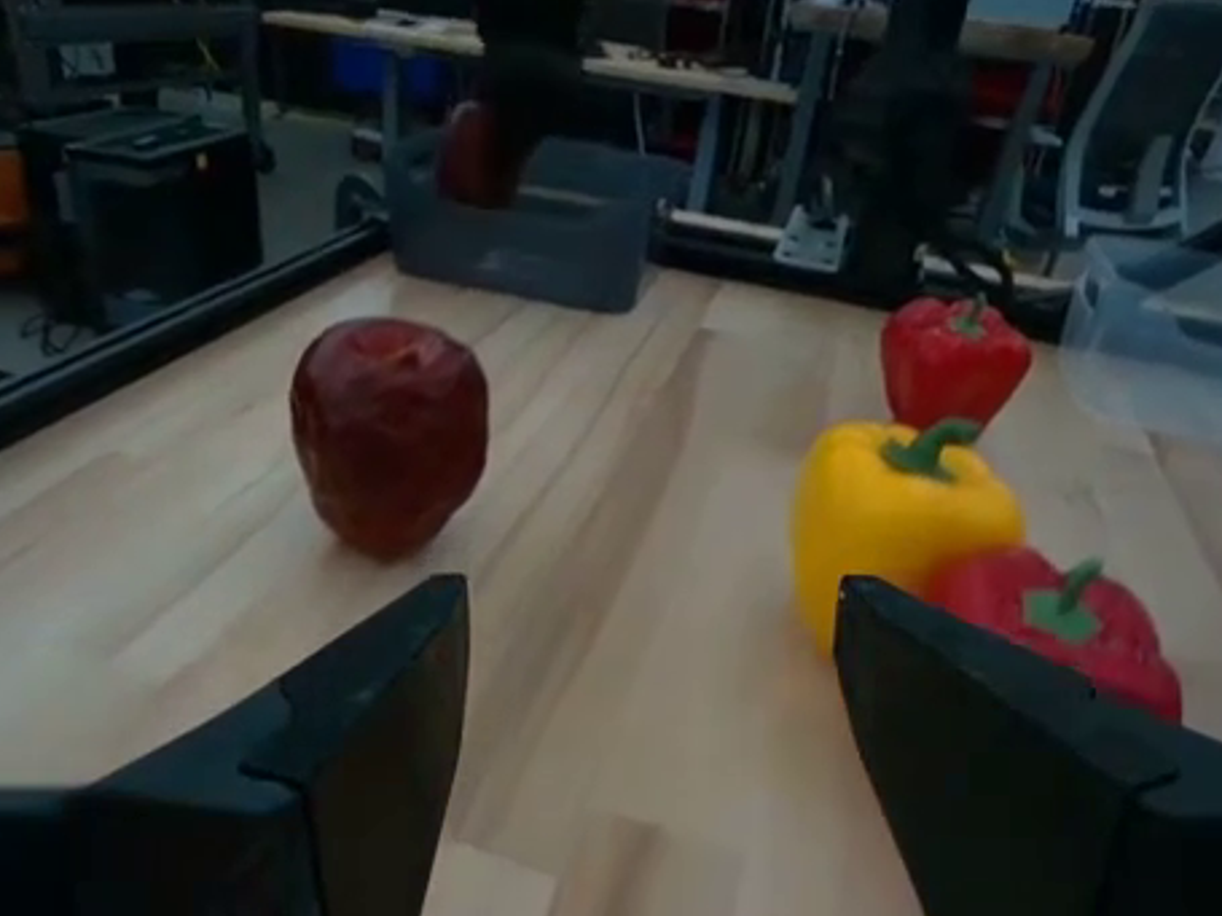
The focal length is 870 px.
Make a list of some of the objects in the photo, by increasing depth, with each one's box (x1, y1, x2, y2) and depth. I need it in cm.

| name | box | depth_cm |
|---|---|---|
| red bell pepper | [927, 548, 1182, 723] | 23.3 |
| yellow bell pepper | [790, 419, 1026, 655] | 27.4 |
| red apple | [290, 317, 489, 561] | 29.4 |
| red bell pepper | [881, 298, 1031, 430] | 42.9 |
| clear plastic bin | [384, 132, 688, 312] | 55.8 |
| black plastic box | [67, 116, 263, 328] | 212.8 |

